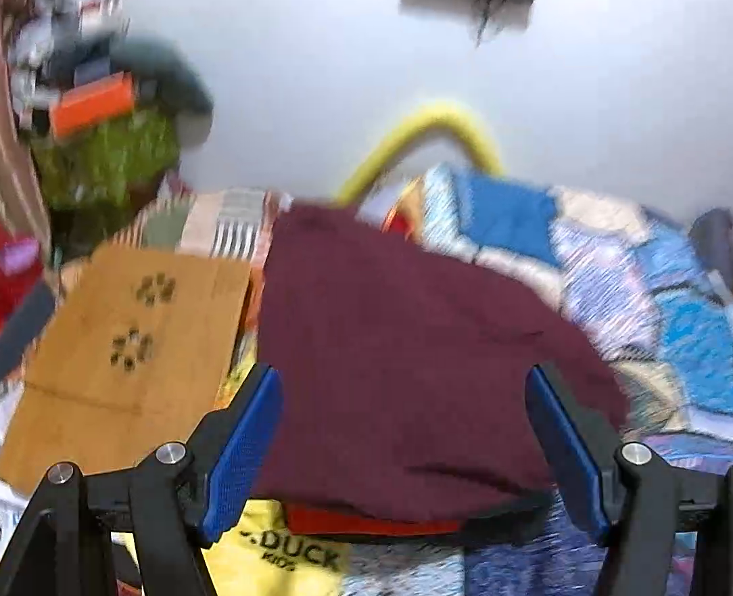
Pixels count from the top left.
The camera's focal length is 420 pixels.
**Depth estimate for the yellow garment at <282, 578>, please.
A: 8.4 centimetres B: 16.1 centimetres C: 30.8 centimetres D: 59.2 centimetres**
C

**From the camera's viewpoint, is the maroon garment at <416, 361> closer in than the brown board at <132, 361>?
A: No B: Yes**
B

**Depth of the patchwork quilt at <694, 328> from the viewer?
A: 93.2 centimetres B: 53.5 centimetres C: 30.8 centimetres**
B

**Work out whether pixel <633, 61> or pixel <416, 389> is the more distant one.
A: pixel <633, 61> B: pixel <416, 389>**
A

**What's the z-distance of pixel <245, 281> from the camera?
A: 48.2 centimetres B: 32.3 centimetres C: 107.7 centimetres D: 72.1 centimetres**
D

**Quick check: how far is the patchwork quilt at <694, 328> from the maroon garment at <416, 361>?
A: 38.8 centimetres B: 125.9 centimetres C: 85.1 centimetres D: 57.5 centimetres**
D

**Which is farther from the spot the photo was taken from, pixel <617, 285> or pixel <495, 553>?
A: pixel <617, 285> B: pixel <495, 553>**
A

